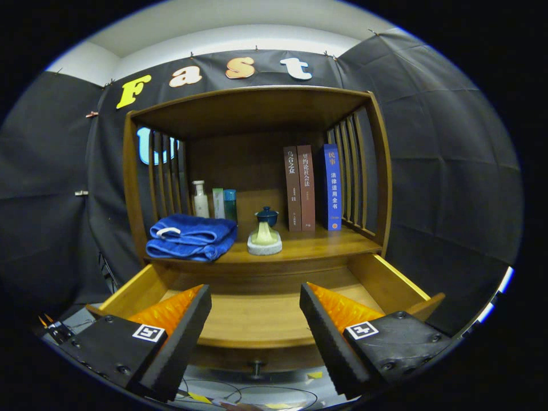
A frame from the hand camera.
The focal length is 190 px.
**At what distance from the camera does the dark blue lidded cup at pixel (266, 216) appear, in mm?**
roughly 545 mm

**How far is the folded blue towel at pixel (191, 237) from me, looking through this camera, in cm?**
roughly 34.9 cm

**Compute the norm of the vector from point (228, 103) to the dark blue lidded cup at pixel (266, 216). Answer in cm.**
roughly 36.4 cm

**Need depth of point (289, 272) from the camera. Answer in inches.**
roughly 18.4 in

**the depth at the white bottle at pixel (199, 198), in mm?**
roughly 544 mm

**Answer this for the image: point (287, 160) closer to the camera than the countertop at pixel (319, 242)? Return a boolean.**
false

